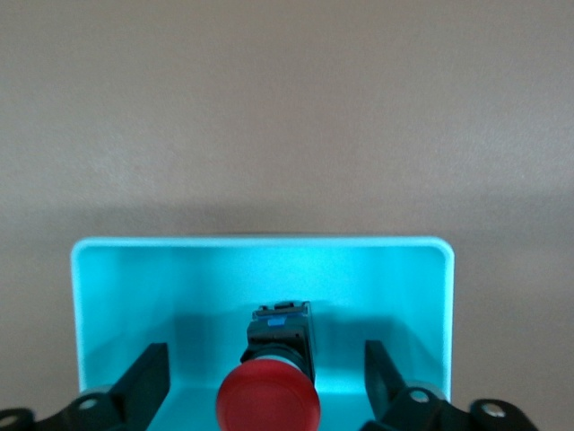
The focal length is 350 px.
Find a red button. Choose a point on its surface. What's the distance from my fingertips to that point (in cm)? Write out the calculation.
Where the fingertips would meet: pixel (268, 351), depth ≈ 16.4 cm
Red button: pixel (265, 395), depth ≈ 12.0 cm
Ahead = object depth - fingertip depth = 12.0 - 16.4 = -4.4 cm
Right of the fingertips ≈ 0.2 cm
Down from the fingertips ≈ -0.1 cm
Distance = √(ahead² + right² + down²) = √((-4.4)² + 0.2² + (-0.1)²) = 4.4 cm
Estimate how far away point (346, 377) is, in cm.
19.8
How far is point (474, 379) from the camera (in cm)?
19.1
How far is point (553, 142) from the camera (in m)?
0.179
